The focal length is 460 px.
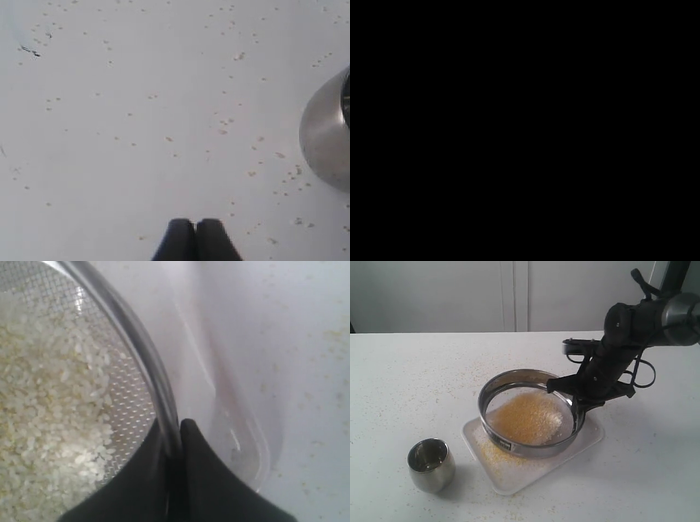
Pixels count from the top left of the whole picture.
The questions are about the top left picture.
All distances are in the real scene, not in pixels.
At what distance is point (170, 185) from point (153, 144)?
0.098ft

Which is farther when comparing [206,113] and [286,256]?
[206,113]

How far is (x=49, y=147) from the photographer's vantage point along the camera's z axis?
1.004ft

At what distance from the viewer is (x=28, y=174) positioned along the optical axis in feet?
0.983

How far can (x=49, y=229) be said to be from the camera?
290mm

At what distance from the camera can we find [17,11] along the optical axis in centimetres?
33.5

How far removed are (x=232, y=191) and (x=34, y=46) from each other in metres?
0.169

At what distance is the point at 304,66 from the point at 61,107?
17.4 centimetres

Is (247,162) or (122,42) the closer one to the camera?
(247,162)

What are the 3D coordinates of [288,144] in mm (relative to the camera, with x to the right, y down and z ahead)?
(78, 10, 317)

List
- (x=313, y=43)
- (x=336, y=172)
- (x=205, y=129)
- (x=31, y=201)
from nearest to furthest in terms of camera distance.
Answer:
1. (x=336, y=172)
2. (x=31, y=201)
3. (x=205, y=129)
4. (x=313, y=43)

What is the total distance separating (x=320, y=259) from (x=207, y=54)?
0.159 meters

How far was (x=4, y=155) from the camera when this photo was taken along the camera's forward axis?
11.91 inches

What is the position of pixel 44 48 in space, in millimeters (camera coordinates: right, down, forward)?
(-91, -57, 327)

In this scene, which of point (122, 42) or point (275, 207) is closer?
point (275, 207)

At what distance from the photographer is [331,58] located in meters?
0.340

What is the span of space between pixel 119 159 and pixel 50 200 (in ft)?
0.163

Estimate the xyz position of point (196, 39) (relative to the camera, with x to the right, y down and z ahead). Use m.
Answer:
(0.016, -0.067, 0.338)

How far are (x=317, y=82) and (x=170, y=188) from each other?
131 millimetres

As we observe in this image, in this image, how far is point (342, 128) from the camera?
243 millimetres

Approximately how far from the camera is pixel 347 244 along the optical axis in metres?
0.298

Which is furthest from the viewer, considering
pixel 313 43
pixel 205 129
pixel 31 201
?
pixel 313 43

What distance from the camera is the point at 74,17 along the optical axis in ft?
1.104
